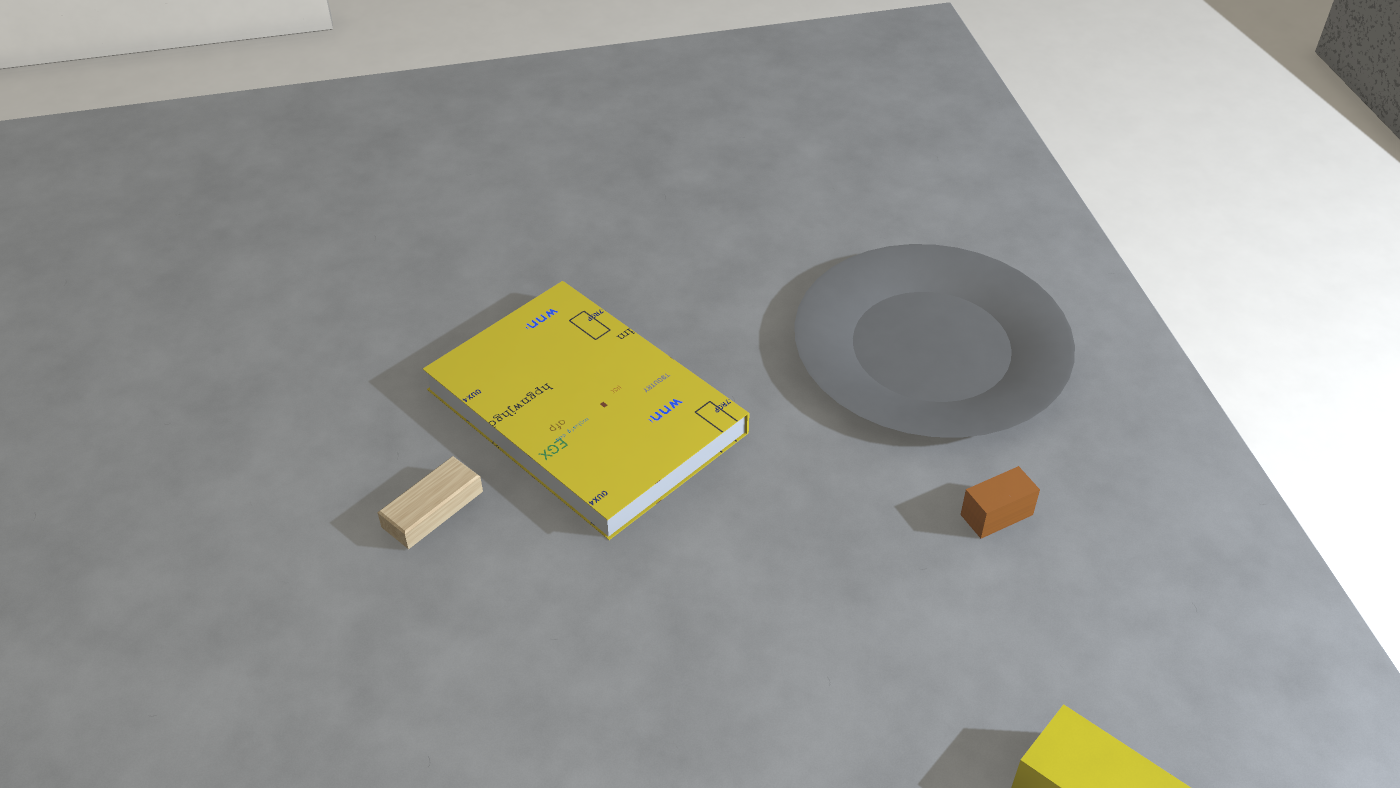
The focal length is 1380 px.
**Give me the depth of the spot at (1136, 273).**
214.8 centimeters

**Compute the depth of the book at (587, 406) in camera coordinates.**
97.2 centimeters

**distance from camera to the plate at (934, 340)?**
104.3 centimeters

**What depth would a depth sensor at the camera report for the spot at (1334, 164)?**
234.0 centimeters

